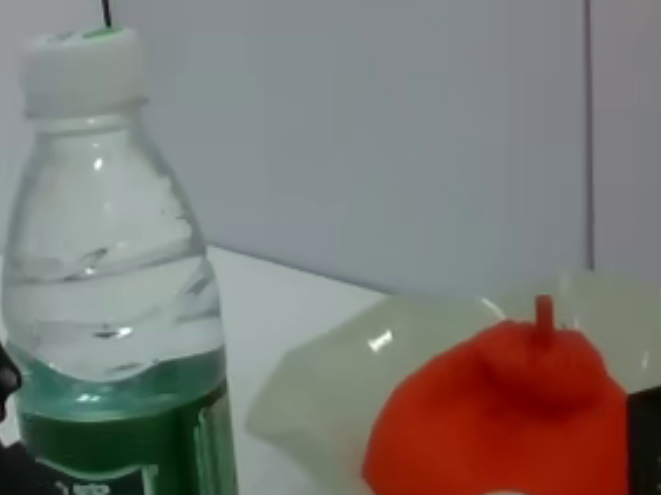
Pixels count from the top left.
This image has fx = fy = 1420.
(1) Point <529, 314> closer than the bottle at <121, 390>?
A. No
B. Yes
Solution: A. No
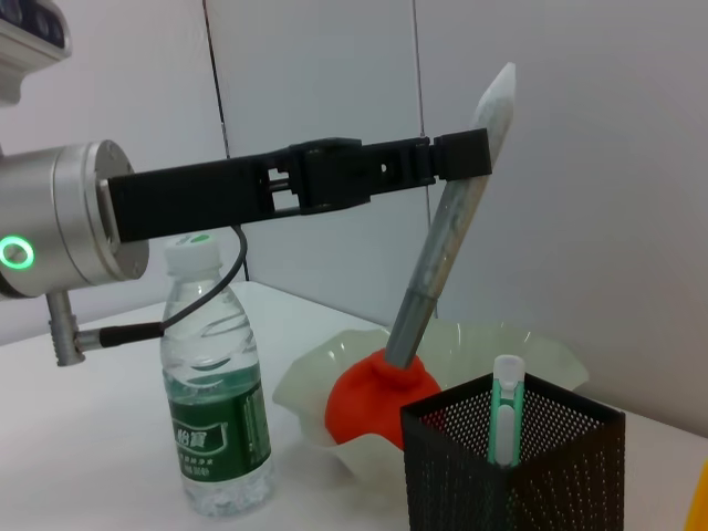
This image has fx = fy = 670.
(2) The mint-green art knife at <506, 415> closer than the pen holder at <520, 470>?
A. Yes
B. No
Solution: B. No
